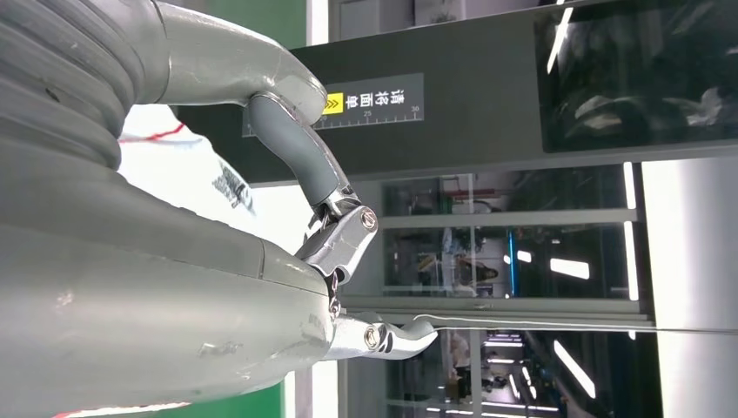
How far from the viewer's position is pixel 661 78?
28.1 centimetres

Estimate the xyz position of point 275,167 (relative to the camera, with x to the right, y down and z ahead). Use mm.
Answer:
(-91, -44, 359)

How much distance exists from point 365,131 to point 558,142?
0.160m

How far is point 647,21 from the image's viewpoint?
0.285 metres

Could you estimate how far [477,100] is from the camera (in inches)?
12.31

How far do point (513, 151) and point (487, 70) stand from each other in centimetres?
7.1

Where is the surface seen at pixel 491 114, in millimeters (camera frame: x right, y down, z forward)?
(100, -82, 309)

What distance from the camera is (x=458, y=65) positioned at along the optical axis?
12.54 inches

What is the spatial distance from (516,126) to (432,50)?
3.89 inches

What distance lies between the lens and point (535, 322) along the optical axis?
2017 mm

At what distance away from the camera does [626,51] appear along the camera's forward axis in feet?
0.943

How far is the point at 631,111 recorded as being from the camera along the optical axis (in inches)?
11.21

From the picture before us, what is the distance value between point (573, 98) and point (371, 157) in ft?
0.558

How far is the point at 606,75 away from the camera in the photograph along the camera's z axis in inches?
11.41

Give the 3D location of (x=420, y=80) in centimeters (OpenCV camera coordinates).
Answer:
(4.4, -11.6, 32.7)

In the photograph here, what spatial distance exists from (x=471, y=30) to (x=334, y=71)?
126mm

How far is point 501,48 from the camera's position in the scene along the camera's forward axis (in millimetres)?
310

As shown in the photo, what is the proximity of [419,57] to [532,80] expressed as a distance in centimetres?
9.6
